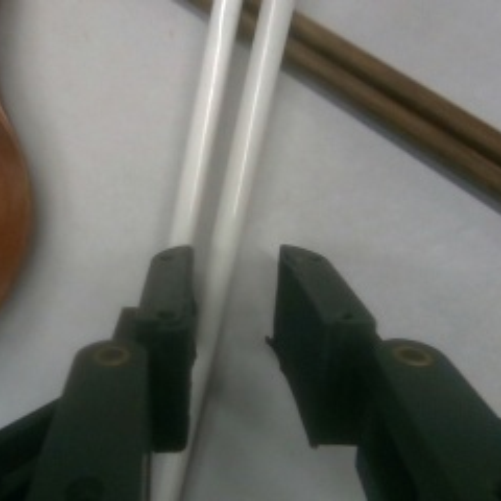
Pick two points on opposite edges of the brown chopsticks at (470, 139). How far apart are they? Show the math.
Actual span: about 1.3 cm
Edge pixels: (452, 169), (482, 122)
Apparent span = sqrt((482 - 452)^2 + (169 - 122)^2) = 56 px
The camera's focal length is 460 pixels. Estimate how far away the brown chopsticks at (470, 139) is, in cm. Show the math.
Distance from the camera = focal length * actual span / apparent span = 460 * 1.3 / 56 = 10.7 cm
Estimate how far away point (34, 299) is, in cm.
12.2
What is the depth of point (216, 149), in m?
0.118
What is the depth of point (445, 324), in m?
0.113
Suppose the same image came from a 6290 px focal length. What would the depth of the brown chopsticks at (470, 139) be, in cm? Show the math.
Distance from the camera = focal length * actual span / apparent span = 6290 * 1.3 / 56 = 146.0 cm
